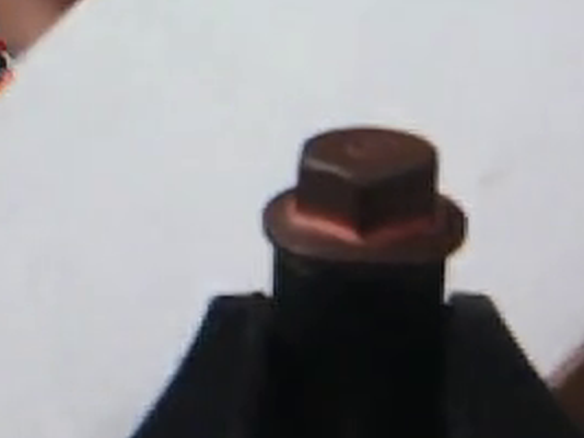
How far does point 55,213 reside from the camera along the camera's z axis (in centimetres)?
47.3

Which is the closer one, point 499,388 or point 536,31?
point 499,388

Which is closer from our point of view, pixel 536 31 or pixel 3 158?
pixel 536 31

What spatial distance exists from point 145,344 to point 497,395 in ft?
0.986

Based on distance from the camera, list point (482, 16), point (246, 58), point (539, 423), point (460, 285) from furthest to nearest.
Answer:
point (246, 58) → point (482, 16) → point (460, 285) → point (539, 423)

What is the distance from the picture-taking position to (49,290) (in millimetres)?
438

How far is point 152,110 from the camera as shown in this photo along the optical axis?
481 millimetres

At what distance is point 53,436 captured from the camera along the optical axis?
1.255ft

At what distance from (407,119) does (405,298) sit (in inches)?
11.12

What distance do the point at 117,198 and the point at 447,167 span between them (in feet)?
0.524

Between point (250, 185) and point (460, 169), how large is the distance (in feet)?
0.303

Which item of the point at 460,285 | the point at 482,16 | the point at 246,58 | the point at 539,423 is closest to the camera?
the point at 539,423

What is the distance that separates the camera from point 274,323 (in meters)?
0.108

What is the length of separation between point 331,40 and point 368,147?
33.8 cm

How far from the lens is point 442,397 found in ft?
0.333

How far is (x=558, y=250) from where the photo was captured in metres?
0.306

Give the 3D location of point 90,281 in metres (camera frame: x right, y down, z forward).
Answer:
(-0.078, 0.024, 0.427)

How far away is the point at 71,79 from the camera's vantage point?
0.544 metres

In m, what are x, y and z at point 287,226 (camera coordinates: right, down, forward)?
(0.000, 0.001, 0.104)

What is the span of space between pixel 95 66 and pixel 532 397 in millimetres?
470

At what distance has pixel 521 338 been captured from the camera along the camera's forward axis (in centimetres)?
29.6

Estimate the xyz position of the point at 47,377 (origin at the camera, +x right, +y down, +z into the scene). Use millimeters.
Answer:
(-88, 56, 404)

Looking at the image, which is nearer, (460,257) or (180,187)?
(460,257)
